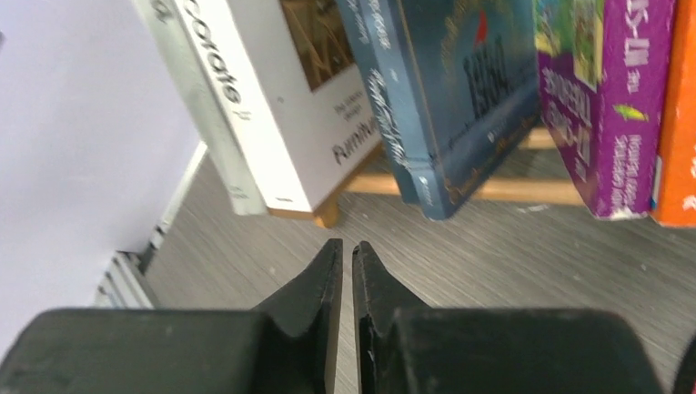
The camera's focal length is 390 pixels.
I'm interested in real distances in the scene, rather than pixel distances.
Euclidean distance the spot at pixel (118, 273) to the spot at pixel (9, 75)	0.328 m.
distance the spot at pixel (183, 50) to the spot at pixel (322, 324)	0.225 m.
the spot at pixel (454, 250) distance from the spot at pixel (251, 137)	0.201 m.
the spot at pixel (98, 264) vs the spot at pixel (9, 75) depth delta	0.197 m.
